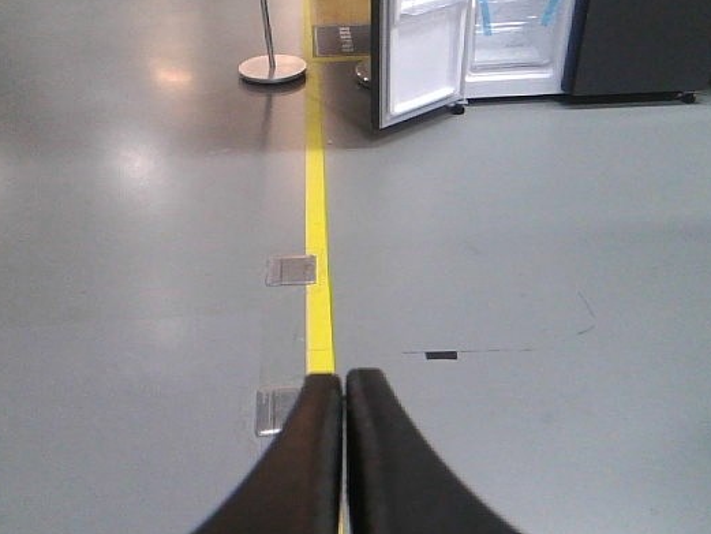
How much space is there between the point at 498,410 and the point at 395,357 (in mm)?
234

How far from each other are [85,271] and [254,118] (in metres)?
0.939

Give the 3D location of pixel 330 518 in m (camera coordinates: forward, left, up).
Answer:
(0.074, 0.003, -0.027)

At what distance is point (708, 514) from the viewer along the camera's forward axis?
109.6cm

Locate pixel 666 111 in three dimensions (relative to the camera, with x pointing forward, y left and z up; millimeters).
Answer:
(2307, -1052, 528)

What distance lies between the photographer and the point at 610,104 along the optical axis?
7.782ft

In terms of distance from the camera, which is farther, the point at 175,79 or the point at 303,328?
the point at 175,79

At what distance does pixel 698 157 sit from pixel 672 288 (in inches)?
27.12

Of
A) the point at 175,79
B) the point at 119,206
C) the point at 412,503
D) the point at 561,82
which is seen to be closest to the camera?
the point at 412,503

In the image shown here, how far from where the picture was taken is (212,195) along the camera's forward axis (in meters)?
1.936

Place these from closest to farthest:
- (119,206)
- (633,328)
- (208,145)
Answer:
(633,328)
(119,206)
(208,145)

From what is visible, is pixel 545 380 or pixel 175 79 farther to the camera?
pixel 175 79

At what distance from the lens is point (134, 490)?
114.7 centimetres

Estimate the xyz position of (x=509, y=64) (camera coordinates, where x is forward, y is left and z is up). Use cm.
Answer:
(238.9, -54.6, 71.6)

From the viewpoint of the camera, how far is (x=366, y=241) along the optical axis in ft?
5.679

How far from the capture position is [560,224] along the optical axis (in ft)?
5.800

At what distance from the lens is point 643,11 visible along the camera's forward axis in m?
2.185

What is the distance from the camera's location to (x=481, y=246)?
5.563ft

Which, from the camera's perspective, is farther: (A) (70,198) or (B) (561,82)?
(B) (561,82)

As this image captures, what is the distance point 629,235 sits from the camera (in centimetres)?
171.9

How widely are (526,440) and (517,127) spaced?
4.263ft

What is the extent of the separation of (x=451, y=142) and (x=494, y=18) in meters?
0.486

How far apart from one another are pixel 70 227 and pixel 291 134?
2.560ft
